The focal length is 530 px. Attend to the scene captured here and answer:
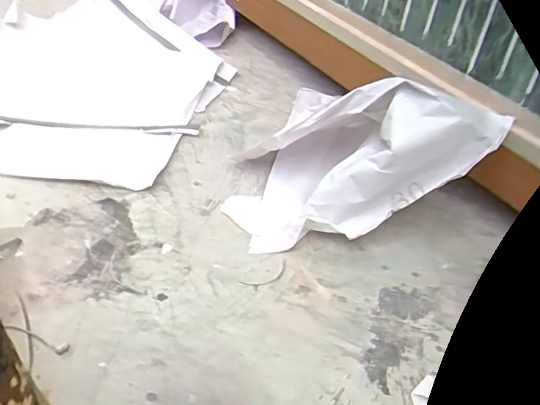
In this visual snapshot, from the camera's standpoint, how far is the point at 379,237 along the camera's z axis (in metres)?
0.722

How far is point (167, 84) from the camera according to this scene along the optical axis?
3.464 feet

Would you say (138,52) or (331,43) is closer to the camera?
(331,43)

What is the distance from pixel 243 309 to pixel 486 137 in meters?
0.363

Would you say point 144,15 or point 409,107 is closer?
point 409,107

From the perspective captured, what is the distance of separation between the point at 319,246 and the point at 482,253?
0.223m

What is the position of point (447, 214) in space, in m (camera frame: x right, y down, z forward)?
(0.262, 0.018, 0.773)

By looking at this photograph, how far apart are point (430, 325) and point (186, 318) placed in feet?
0.942

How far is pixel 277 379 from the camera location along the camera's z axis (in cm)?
55.6

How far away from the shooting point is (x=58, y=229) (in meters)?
0.700

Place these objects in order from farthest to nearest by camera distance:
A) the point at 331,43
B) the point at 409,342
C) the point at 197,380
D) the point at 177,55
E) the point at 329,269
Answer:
the point at 177,55 > the point at 331,43 > the point at 329,269 > the point at 409,342 > the point at 197,380

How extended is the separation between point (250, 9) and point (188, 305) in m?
0.717

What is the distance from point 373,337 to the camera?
605 millimetres

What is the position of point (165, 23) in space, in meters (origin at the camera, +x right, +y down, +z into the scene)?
(-0.231, -0.394, 1.158)

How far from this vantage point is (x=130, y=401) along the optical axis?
523mm

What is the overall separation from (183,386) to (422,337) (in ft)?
0.908

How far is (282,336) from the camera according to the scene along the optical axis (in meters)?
0.598

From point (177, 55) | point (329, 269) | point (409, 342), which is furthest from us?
point (177, 55)

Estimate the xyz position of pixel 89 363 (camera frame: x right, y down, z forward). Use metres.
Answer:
(-0.190, 0.169, 0.552)

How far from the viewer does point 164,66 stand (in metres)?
1.092

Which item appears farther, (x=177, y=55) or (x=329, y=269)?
(x=177, y=55)

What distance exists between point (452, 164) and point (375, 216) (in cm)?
11.5

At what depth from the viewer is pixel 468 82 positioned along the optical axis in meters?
0.693
